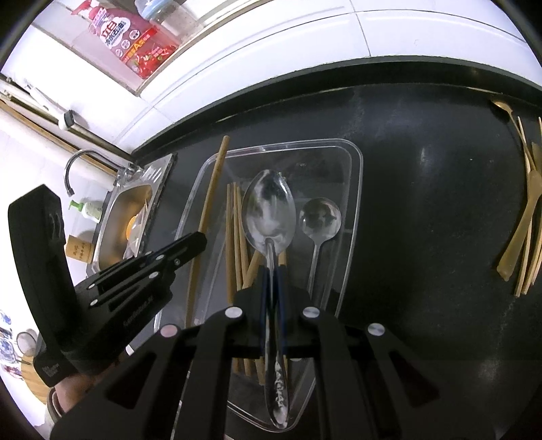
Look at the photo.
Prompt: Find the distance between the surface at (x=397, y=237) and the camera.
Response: 16 centimeters.

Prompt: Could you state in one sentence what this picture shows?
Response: The picture shows a black gripper over a clear plastic bin of metal spoons and wooden utensils on a dark kitchen counter beside a sink.

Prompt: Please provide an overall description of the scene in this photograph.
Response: The photograph shows a dark kitchen countertop with a clear plastic bin holding metal spoons and long wooden utensils, while more wooden utensils lie on the counter at the right. A black gripper extends into the view from the bottom and left. A metal sink with a faucet is visible at the left, and a white wall borders the counter at the top.

